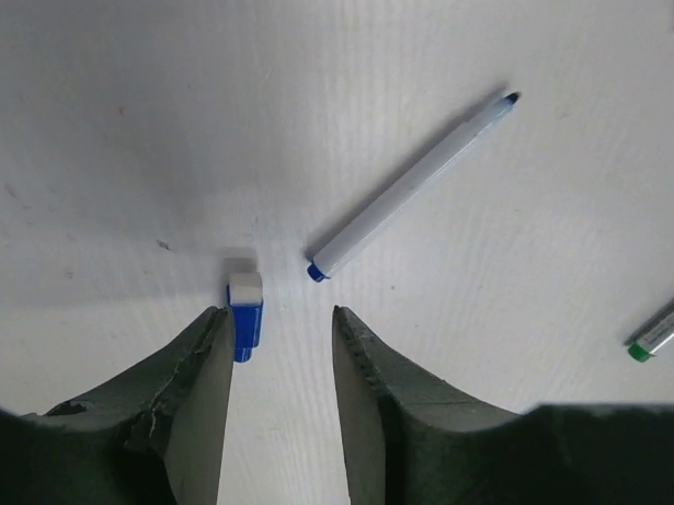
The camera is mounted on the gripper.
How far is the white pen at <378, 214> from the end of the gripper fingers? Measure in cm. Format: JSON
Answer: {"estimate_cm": 4.5}
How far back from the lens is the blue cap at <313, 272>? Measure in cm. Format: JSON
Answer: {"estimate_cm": 17.3}
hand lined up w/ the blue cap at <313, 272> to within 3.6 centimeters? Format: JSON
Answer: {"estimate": true}
